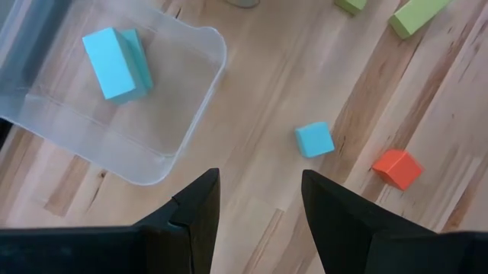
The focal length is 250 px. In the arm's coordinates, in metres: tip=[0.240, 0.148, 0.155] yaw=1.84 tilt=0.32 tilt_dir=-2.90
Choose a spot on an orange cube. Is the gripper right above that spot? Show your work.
Orange cube: at (397, 167)
Spot straight below the gripper: (254, 152)
Gap right in the picture ≈ 0.146 m
Gap up in the picture ≈ -0.014 m
Picture right, in the arm's axes = (cos(yaw), sin(yaw)) = (cos(1.84), sin(1.84)) = (-0.266, 0.964)
Picture up, in the arm's axes = (-sin(yaw), cos(yaw)) = (-0.964, -0.266)
Move = gap right × picture right + gap up × picture up = 0.146 × (-0.266, 0.964) + (-0.014) × (-0.964, -0.266) = (-0.025, 0.144) m
Target = tip + move = (0.240, 0.148) + (-0.025, 0.144) = (0.215, 0.292) m
Distance to move = √((-0.025)² + 0.144²) = 0.146 m
Lined up (within 0.02 m)? 0.146 ≥ 0.02, so no
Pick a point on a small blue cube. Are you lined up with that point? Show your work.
Small blue cube: at (314, 138)
Spot straight below the gripper: (254, 152)
Gap right in the picture ≈ 0.059 m
Gap up in the picture ≈ 0.016 m
Picture right, in the arm's axes = (cos(yaw), sin(yaw)) = (cos(1.84), sin(1.84)) = (-0.266, 0.964)
Picture up, in the arm's axes = (-sin(yaw), cos(yaw)) = (-0.964, -0.266)
Move = gap right × picture right + gap up × picture up = 0.059 × (-0.266, 0.964) + 0.016 × (-0.964, -0.266) = (-0.031, 0.053) m
Target = tip + move = (0.240, 0.148) + (-0.031, 0.053) = (0.209, 0.201) m
Distance to move = √((-0.031)² + 0.053²) = 0.061 m
Lined up (within 0.02 m)? 0.061 ≥ 0.02, so no
